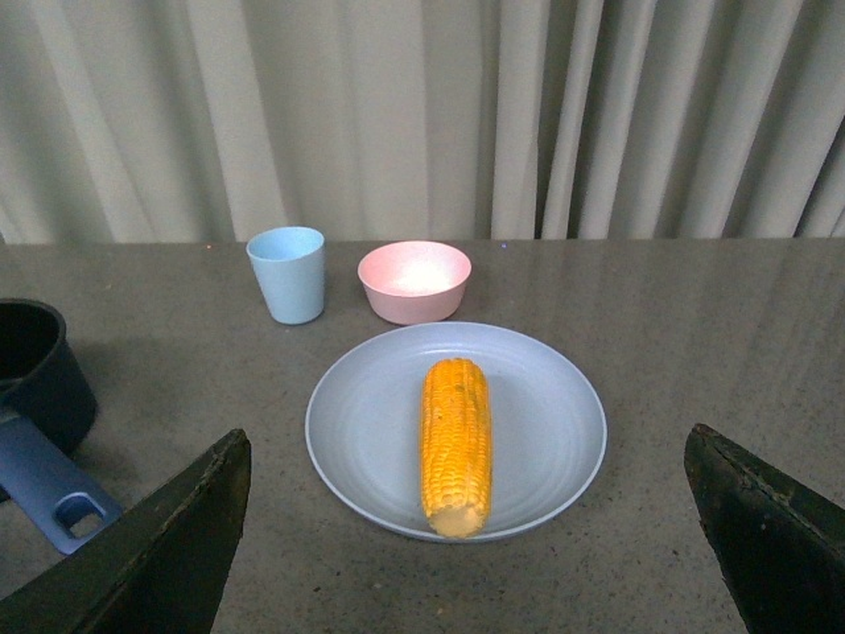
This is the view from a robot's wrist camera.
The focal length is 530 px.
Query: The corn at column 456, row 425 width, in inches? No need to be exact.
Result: around 2 in
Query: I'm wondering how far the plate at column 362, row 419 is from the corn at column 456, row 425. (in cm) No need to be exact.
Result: around 11 cm
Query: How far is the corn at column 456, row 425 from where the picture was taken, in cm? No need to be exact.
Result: around 34 cm
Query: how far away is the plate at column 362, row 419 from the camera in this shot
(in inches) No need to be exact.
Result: around 17 in
